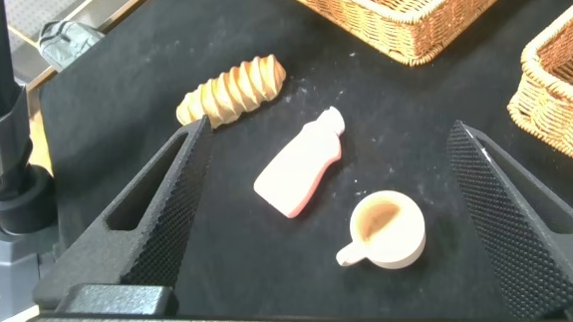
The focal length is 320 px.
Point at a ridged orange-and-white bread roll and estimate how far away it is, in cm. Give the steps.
Location: (233, 93)
Edges: (179, 122), (283, 68)
Size in pixels = √((283 − 179)² + (122 − 68)²) = 117 px
Actual size ≈ 14.7 cm
Depth = focal length × actual size / size in pixels = 320 × 14.7 / 117 = 40.2 cm
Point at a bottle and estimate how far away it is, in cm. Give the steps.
Location: (289, 178)
Edges: (271, 203), (341, 116)
Size in pixels = √((341 − 271)² + (203 − 116)²) = 112 px
Actual size ≈ 11.2 cm
Depth = focal length × actual size / size in pixels = 320 × 11.2 / 112 = 32.0 cm
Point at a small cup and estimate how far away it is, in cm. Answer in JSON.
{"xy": [386, 220], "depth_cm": 28.3}
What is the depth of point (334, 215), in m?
0.305
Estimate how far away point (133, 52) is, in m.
0.584
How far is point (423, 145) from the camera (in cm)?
30.7
